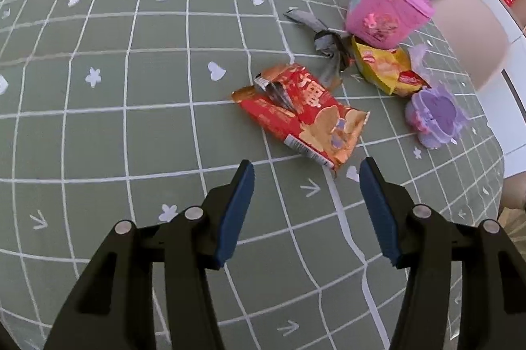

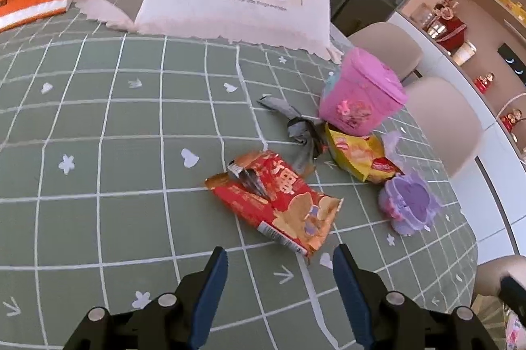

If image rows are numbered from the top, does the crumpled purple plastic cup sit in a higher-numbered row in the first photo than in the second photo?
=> no
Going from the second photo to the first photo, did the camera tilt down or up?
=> down
